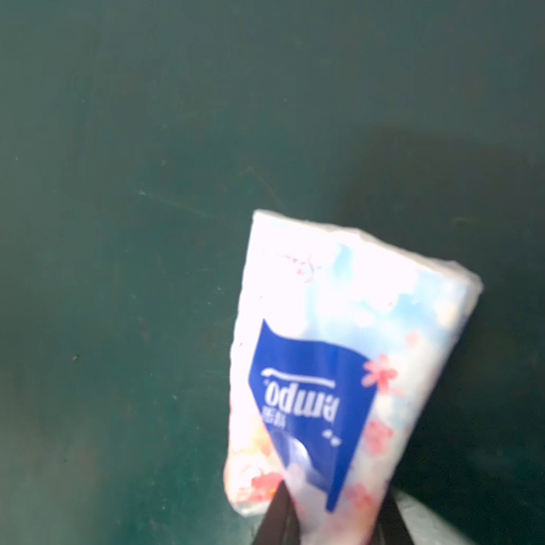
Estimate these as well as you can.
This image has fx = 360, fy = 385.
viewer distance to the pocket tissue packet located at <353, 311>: 7.6 centimetres
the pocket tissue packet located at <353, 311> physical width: 4.6 centimetres
